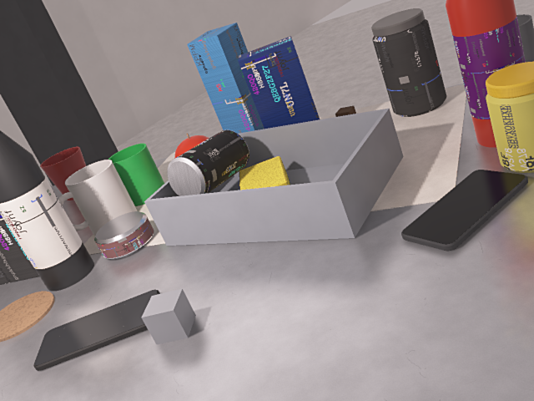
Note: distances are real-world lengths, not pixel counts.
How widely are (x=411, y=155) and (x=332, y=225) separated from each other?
20.4 centimetres

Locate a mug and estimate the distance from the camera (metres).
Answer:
(138, 172), 1.041 metres

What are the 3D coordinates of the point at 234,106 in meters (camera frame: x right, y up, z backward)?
(-0.056, 0.159, -1.029)

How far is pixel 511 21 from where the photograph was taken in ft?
2.35

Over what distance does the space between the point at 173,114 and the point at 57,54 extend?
2044 millimetres

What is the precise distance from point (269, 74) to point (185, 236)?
0.28 meters

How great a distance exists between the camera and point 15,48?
2.31 metres

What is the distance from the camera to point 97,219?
3.254 feet

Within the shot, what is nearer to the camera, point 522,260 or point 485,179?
point 522,260

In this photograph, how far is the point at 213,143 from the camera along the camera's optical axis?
2.873 feet

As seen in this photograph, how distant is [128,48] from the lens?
4167 millimetres

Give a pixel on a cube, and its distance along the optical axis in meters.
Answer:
[168,317], 0.646 meters

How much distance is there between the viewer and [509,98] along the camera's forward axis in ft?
2.18

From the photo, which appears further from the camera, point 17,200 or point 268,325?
point 17,200

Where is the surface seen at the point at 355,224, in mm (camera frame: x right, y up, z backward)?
(104, -28, -717)

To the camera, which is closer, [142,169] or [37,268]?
[37,268]

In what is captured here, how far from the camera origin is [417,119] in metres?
0.96

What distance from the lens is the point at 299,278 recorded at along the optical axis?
680mm

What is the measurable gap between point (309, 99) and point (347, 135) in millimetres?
111
